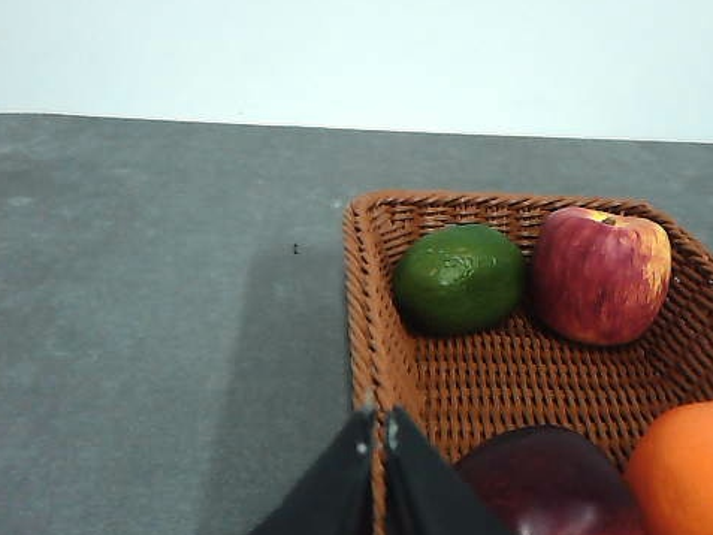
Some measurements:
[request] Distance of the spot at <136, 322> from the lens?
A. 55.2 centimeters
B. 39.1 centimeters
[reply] B. 39.1 centimeters
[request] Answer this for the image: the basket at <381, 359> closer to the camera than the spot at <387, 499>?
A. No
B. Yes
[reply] A. No
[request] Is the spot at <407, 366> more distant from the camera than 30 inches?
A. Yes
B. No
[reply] B. No
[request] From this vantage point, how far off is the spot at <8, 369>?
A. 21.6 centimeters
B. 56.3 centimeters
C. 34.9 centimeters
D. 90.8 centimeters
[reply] C. 34.9 centimeters
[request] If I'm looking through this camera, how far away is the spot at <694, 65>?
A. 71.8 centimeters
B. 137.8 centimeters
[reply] A. 71.8 centimeters
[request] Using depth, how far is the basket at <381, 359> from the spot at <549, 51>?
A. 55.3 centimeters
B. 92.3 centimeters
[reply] A. 55.3 centimeters
